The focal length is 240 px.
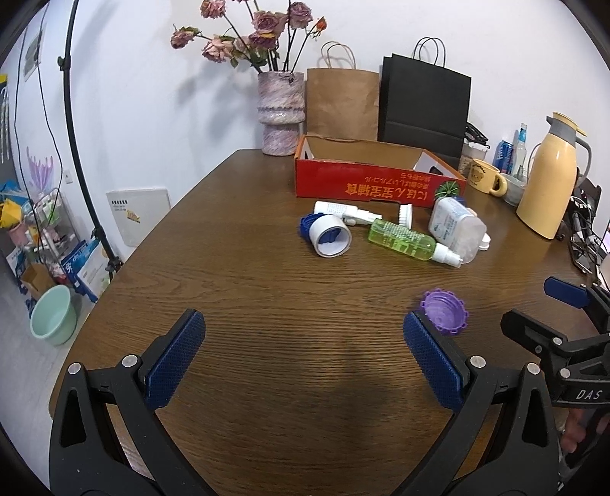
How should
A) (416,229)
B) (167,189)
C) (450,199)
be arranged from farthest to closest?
1. (167,189)
2. (416,229)
3. (450,199)

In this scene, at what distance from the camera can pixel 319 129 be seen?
2.016 ft

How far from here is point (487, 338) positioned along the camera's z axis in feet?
0.57

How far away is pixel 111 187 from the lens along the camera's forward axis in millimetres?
820

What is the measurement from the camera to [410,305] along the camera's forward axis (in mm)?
219

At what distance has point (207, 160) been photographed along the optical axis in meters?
0.74

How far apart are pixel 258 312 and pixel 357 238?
0.17 m

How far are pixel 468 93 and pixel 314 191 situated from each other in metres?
0.55

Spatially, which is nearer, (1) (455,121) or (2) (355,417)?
(2) (355,417)

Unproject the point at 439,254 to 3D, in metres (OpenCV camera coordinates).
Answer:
(0.168, 0.016, 0.254)

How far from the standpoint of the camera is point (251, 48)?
43.4 cm

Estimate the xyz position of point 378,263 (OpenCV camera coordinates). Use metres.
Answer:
(0.090, 0.025, 0.272)

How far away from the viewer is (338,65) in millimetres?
537

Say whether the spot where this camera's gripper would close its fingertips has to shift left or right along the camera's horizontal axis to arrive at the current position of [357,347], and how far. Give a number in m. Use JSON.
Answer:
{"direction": "right", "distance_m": 0.046}

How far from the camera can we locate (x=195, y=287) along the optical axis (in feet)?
0.76

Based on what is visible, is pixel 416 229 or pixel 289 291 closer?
pixel 289 291

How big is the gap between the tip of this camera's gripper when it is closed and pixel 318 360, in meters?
0.08

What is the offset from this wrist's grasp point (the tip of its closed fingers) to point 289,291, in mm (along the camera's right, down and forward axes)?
(-14, 15, 103)

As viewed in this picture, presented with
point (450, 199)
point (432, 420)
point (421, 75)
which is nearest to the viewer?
point (432, 420)

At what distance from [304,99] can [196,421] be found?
69.2 centimetres

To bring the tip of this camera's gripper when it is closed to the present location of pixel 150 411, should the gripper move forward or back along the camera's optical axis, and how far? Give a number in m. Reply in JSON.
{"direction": "back", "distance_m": 0.089}

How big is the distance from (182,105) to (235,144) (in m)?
0.25

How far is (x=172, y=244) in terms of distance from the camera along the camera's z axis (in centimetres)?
29.1

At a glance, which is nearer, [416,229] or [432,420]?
[432,420]

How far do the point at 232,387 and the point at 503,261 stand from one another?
402mm

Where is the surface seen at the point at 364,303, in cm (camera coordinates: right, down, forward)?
(6.1, 6.1, 22.2)

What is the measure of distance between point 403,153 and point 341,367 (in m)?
0.55
